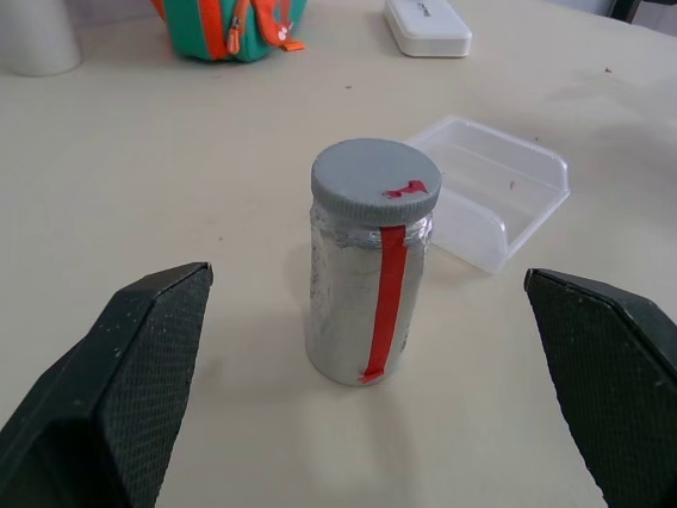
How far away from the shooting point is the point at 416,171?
18.2 cm

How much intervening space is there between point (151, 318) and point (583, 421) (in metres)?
0.073

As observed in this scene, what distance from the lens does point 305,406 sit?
0.215 meters

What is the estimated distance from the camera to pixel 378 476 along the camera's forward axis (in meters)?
0.193

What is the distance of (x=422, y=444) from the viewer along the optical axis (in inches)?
8.02

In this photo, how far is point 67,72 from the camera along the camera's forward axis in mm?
500

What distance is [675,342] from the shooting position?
2.62 inches

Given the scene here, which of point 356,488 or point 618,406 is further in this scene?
point 356,488

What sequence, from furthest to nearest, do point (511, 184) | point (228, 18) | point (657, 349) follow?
point (228, 18)
point (511, 184)
point (657, 349)

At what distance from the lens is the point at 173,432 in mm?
79

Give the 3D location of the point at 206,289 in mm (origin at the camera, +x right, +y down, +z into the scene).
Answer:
(-29, 8, 103)

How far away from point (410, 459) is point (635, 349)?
15.0 centimetres

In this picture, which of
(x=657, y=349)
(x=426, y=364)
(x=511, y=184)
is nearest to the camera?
(x=657, y=349)

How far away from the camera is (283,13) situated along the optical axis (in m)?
0.536

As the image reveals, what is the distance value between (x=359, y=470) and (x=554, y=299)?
5.30 inches

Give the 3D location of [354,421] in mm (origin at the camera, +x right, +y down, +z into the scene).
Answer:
(7, 75, 211)

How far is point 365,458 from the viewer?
0.650ft

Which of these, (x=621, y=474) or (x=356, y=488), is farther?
(x=356, y=488)

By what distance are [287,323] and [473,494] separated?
0.385ft

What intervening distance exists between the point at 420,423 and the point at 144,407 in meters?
0.166

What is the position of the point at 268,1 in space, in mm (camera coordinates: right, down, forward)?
(-76, -276, 509)

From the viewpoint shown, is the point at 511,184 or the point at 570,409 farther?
the point at 511,184

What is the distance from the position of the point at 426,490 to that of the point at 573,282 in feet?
0.444
